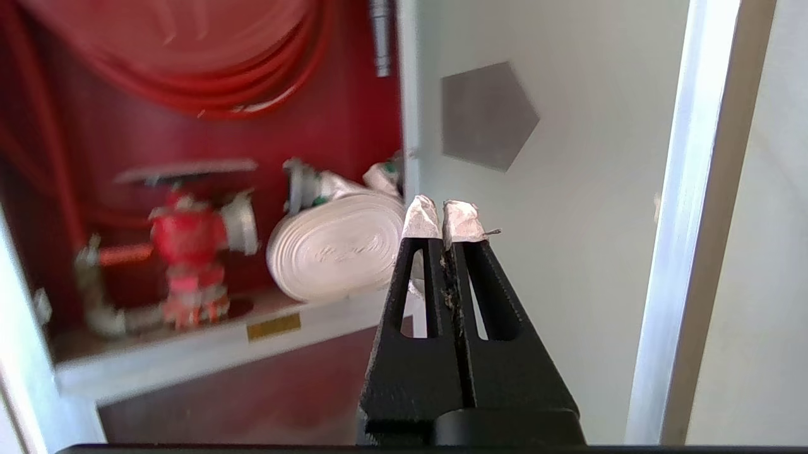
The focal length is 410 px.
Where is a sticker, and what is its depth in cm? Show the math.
Location: (273, 326)
Edges: (247, 334), (300, 320)
Apparent size = √((300 − 247)² + (334 − 320)²) = 55 px
True size ≈ 9.0 cm
Depth = focal length × true size ÷ apparent size = 410 × 9.0 ÷ 55 = 67.1 cm
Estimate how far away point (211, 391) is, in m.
0.690
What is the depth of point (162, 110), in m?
0.690
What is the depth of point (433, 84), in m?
0.650
